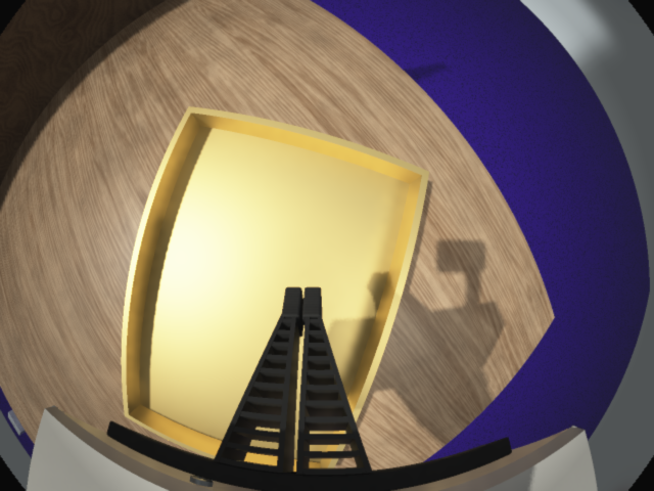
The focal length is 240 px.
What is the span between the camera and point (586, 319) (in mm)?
984

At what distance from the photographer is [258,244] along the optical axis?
7.17 inches

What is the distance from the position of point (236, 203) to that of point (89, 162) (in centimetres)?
20.8

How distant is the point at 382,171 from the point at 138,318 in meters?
0.25

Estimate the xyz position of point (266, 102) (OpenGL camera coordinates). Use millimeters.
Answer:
(-56, 132, -192)

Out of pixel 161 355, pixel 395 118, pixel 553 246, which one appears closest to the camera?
pixel 161 355

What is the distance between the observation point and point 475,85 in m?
0.94

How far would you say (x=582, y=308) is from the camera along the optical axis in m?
0.98

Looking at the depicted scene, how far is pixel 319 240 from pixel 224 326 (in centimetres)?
10.4

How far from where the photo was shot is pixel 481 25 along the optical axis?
1028 mm

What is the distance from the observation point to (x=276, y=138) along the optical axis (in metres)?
0.18

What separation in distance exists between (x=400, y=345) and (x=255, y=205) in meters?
0.17

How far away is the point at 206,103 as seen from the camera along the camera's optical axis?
18.6 centimetres

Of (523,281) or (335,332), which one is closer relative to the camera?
(335,332)

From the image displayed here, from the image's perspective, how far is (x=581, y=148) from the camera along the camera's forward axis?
3.524 ft

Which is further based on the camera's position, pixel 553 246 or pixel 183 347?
pixel 553 246

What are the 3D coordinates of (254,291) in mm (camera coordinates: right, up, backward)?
(-56, -35, -180)

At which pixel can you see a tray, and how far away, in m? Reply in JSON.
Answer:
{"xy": [239, 259], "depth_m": 0.180}
